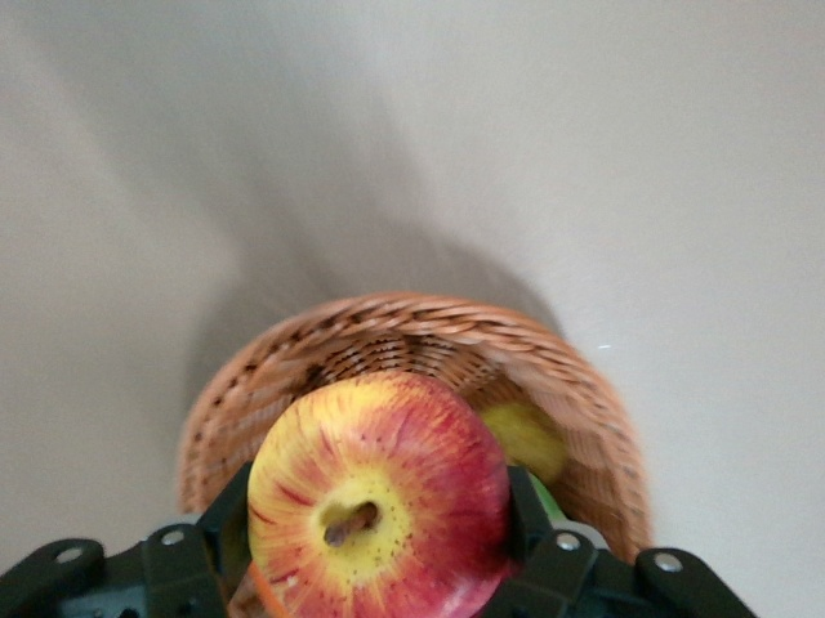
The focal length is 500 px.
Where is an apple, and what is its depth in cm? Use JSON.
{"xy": [377, 496], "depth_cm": 11.7}
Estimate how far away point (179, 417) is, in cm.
30.6
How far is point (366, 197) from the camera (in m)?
0.270
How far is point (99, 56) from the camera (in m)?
0.248
